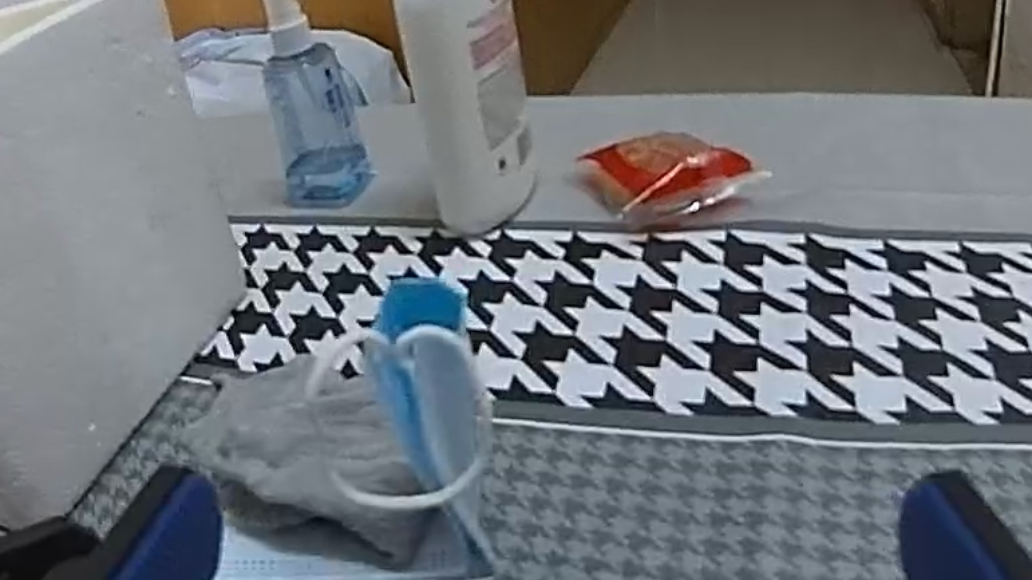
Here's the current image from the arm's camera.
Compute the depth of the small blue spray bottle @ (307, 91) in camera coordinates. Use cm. 41.9cm
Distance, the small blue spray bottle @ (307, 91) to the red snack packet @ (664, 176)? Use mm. 194mm
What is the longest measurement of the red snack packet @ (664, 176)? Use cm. 7.5cm
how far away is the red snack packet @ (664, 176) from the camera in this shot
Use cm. 37.1cm
